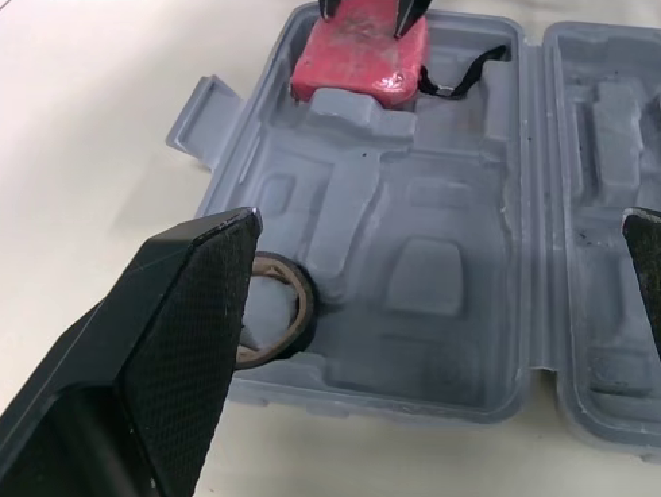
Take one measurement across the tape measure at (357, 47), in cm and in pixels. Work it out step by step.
Physical size ≈ 5.6 cm
Endpoints: (306, 43), (425, 53)
Apparent size = √((425 - 306)² + (53 - 43)²) = 119 px
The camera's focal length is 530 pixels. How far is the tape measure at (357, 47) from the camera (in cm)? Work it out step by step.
Distance = focal length × physical size / apparent size = 530 × 5.6 / 119 = 24.9 cm
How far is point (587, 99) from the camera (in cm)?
23.8
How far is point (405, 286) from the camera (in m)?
0.187
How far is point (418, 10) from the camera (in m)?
0.235
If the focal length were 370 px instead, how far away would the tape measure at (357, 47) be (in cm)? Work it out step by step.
Distance = focal length × physical size / apparent size = 370 × 5.6 / 119 = 17.4 cm
